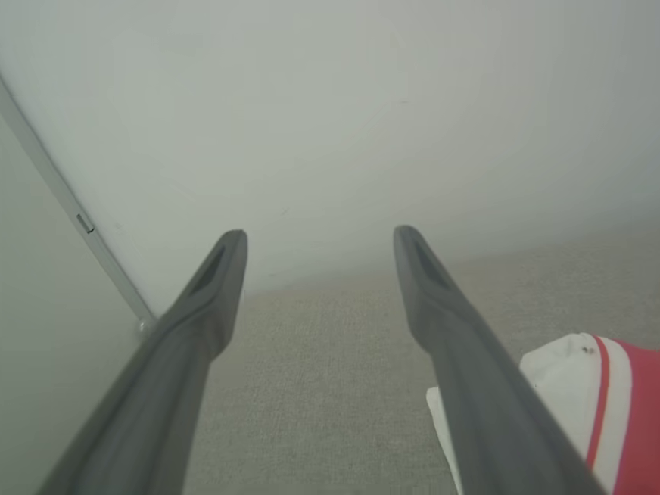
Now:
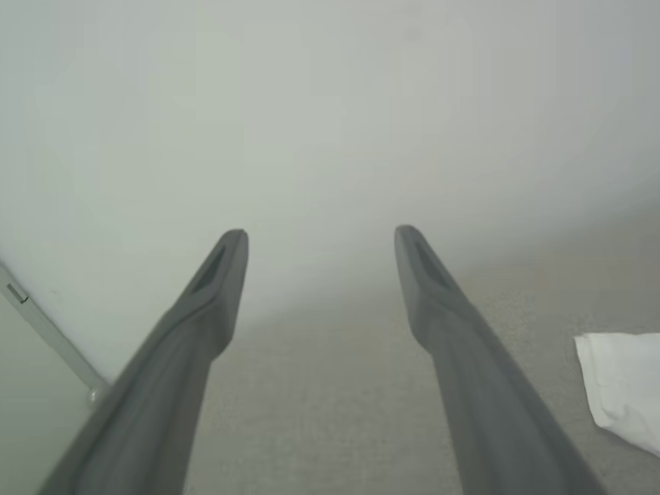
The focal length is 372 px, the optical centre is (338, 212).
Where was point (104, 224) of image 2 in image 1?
[164, 168]
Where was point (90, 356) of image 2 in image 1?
[142, 290]
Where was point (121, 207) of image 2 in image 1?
[181, 153]
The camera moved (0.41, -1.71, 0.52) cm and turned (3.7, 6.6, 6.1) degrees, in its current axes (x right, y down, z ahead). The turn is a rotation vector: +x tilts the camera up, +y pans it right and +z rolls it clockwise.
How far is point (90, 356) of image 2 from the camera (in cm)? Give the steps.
Same point in image 1: (142, 290)
Lens distortion: small
Corrected for the turn = (142, 290) rotated by (-3.7, -6.6, -6.1) degrees = (91, 347)
Disparity in y = 347 - 356 = -9 px, too small to triangulate
Depth ≈ 64.0 cm
